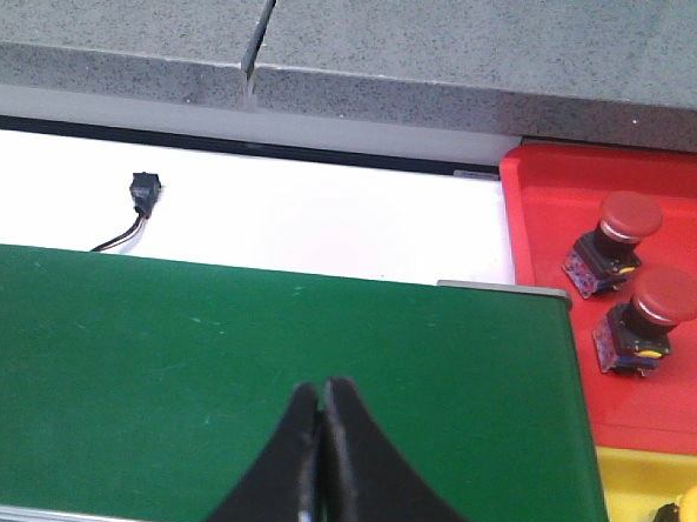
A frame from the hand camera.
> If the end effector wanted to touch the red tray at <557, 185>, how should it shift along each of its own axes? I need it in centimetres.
right by 19.6, down by 3.5, forward by 38.7
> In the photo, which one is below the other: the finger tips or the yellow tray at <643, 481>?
The yellow tray at <643, 481>
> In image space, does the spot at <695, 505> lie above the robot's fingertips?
No
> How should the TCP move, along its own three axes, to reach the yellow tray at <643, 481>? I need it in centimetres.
right by 18.4, down by 16.2, forward by 17.6
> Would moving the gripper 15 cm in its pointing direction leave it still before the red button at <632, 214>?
Yes
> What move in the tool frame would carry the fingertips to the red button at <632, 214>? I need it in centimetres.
right by 19.9, down by 2.9, forward by 26.9
